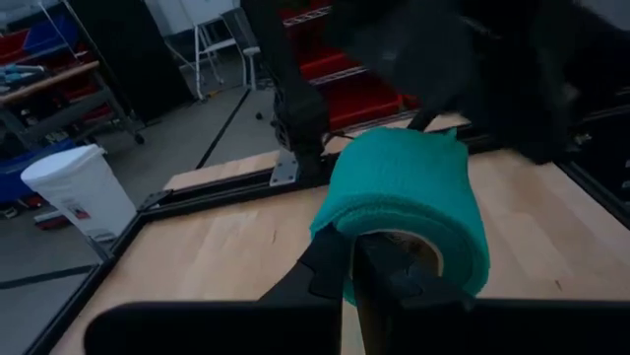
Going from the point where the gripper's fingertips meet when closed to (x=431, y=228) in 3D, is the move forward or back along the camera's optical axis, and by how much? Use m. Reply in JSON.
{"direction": "back", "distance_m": 0.021}

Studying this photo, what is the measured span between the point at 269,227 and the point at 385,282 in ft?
1.529

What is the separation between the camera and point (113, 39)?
12.294ft

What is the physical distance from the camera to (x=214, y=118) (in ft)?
12.655

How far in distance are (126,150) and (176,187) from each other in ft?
12.040

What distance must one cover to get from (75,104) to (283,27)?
378.7 cm

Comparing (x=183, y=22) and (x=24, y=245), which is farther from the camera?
(x=183, y=22)

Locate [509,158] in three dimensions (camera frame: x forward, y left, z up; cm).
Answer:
(49.2, -29.9, 3.4)

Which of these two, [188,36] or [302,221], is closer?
[302,221]

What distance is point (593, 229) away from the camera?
0.349 meters

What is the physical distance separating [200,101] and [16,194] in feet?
8.709

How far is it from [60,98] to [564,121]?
4419mm

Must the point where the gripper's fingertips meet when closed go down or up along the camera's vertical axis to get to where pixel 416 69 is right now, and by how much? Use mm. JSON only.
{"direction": "up", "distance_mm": 56}

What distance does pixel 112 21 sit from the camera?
3.706 metres

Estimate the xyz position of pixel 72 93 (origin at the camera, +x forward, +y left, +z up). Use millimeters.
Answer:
(3586, 2788, 990)

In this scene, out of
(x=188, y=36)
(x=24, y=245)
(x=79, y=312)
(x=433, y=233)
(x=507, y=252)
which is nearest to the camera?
(x=433, y=233)

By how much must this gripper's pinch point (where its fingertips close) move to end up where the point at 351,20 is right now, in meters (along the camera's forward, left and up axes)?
(0.022, -0.004, 0.085)

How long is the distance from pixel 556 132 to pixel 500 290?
0.924 ft

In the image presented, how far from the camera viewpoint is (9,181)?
2.511 meters

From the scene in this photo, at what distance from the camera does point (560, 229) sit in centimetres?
36.1

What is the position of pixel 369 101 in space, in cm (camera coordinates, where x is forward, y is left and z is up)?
(183.4, -30.2, 45.5)

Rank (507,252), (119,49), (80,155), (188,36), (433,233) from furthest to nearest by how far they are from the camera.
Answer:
(188,36) > (119,49) > (80,155) > (507,252) > (433,233)

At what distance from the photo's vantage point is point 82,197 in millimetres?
1988

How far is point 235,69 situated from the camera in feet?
16.022

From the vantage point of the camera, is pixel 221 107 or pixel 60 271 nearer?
pixel 60 271

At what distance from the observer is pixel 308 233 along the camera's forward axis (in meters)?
0.482

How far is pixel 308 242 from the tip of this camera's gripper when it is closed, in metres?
0.365
